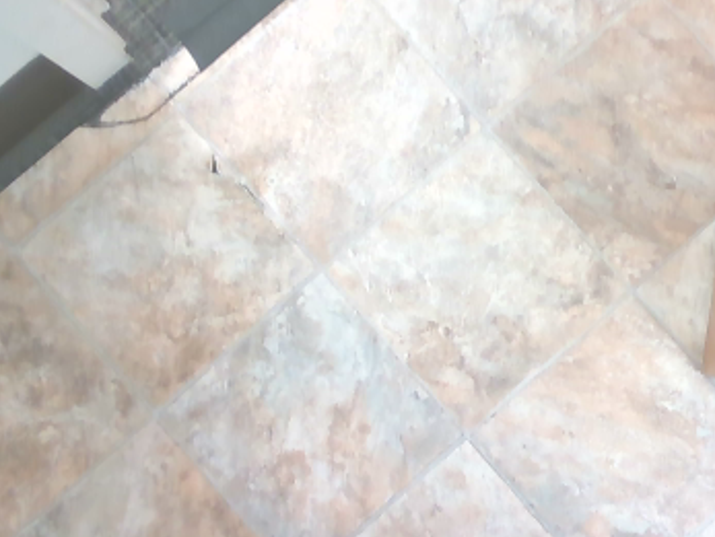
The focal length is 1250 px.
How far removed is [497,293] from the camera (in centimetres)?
118.2

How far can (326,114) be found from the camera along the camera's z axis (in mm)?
1221

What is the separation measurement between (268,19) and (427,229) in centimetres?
26.3

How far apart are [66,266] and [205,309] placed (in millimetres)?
138

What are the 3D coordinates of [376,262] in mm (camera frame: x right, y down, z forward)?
(18, -6, 1197)

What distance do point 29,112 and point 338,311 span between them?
0.351 meters

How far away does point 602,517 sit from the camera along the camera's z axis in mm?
1150

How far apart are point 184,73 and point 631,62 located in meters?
0.437

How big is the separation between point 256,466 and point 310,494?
0.057 metres

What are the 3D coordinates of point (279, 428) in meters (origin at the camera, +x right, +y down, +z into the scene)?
(-0.073, 0.151, 1.189)

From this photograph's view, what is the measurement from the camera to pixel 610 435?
1156 mm

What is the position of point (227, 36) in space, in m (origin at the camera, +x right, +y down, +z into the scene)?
(-0.130, -0.235, 1.273)

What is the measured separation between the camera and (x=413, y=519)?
116.9 cm

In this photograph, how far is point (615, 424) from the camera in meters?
1.157

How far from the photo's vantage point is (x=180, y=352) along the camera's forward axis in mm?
1206

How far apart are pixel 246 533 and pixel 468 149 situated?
420 mm

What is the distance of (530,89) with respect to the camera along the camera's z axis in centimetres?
120.3

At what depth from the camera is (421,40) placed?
122.0 centimetres
